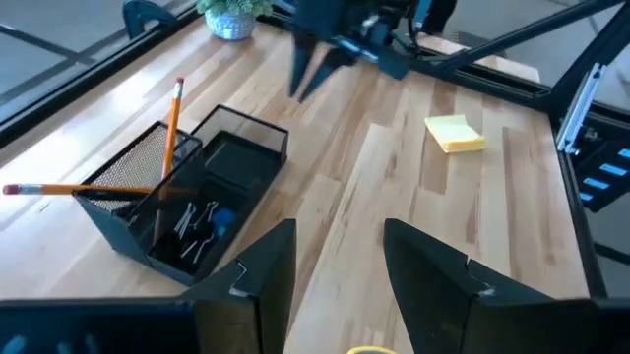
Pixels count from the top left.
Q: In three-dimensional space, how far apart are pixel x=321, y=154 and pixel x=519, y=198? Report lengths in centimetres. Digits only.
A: 29.9
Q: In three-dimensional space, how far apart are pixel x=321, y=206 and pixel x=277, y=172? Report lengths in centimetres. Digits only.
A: 7.9
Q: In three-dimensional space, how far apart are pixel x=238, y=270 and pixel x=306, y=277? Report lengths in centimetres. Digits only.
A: 29.8
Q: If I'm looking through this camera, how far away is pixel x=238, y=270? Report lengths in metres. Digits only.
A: 0.067
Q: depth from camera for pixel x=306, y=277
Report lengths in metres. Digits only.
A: 0.352
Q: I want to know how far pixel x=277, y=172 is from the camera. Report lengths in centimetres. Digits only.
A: 43.4
